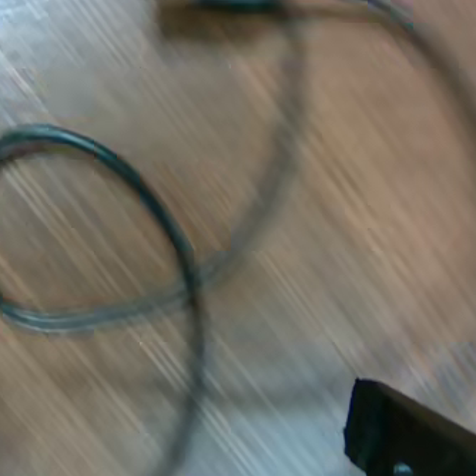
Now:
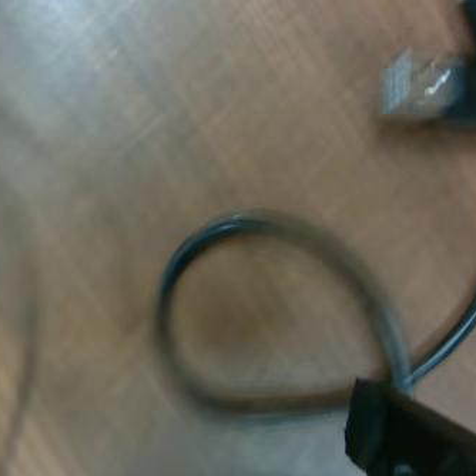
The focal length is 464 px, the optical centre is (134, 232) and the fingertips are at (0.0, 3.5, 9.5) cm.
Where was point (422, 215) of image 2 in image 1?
[205, 117]
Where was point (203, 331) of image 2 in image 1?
[5, 251]
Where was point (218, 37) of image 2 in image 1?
out of view
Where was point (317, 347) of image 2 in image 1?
[114, 257]
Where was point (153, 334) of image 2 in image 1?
out of view
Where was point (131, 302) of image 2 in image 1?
out of view
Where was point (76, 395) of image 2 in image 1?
out of view
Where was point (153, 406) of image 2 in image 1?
out of view
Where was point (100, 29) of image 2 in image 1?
out of view
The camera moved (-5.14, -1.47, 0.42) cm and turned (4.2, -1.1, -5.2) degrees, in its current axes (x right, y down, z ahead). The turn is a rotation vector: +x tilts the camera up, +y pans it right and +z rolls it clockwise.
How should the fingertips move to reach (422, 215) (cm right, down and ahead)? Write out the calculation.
Same point in image 1: (205, 117)
Lens distortion: small
Corrected for the turn = (205, 117) rotated by (-4.2, 1.1, 5.2) degrees = (222, 159)
Parallax in x = 222 - 422 = -200 px
Pixels from centre = 222 - 134 = 88 px
Depth = (focal length * move right - pixels from centre * move ahead) / parallax = (464 * (-5.14) - 88 * 0.42) / (-200) = (-2384.96 - 36.96) / (-200) = -2421.92 / (-200) = 12.1 cm
Right of the camera = (x - centre x) * depth / focal length = (422 - 134) * 12.1 / 464 = 7.5 cm
Down from the camera = (y - centre y) * depth / focal length = (215 - 232) * 12.1 / 464 = -0.4 cm
From the fingertips = (right, down, depth) - fingertips = (7.5, -0.4, 12.1) - (0.0, 3.5, 9.5) = (7.5, -3.9, 2.6) cm
Would closing now pinch that exact spot? no
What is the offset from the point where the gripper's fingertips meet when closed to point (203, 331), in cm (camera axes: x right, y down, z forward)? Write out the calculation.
Same point in image 1: (5, 251)
Lens distortion: small
Corrected for the turn = (5, 251) rotated by (-4.2, 1.1, 5.2) degrees = (11, 274)
Parallax in x = 11 - 203 = -192 px
Pixels from centre = 11 - 134 = -123 px
Depth = (focal length * move right - pixels from centre * move ahead) / parallax = (464 * (-5.14) - (-123) * 0.42) / (-192) = (-2384.96 - (-51.66)) / (-192) = -2333.3 / (-192) = 12.2 cm
Right of the camera = (x - centre x) * depth / focal length = (203 - 134) * 12.2 / 464 = 1.8 cm
Down from the camera = (y - centre y) * depth / focal length = (331 - 232) * 12.2 / 464 = 2.6 cm
From the fingertips = (right, down, depth) - fingertips = (1.8, 2.6, 12.2) - (0.0, 3.5, 9.5) = (1.8, -0.9, 2.7) cm
Would closing now pinch that exact spot? no
